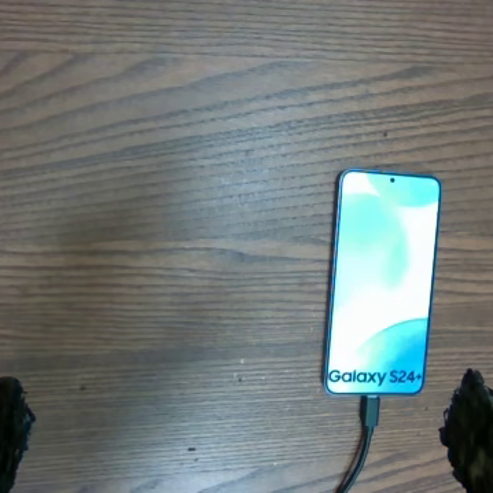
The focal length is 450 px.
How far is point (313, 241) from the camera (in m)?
0.311
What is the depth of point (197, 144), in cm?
29.4
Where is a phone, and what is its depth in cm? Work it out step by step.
Location: (386, 202)
Endpoints: (373, 393), (390, 173)
Size in pixels = √((390 − 373)² + (393 − 173)²) = 221 px
Physical size ≈ 15.6 cm
Depth = focal length × physical size ÷ size in pixels = 450 × 15.6 ÷ 221 = 31.8 cm
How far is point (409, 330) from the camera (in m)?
0.318
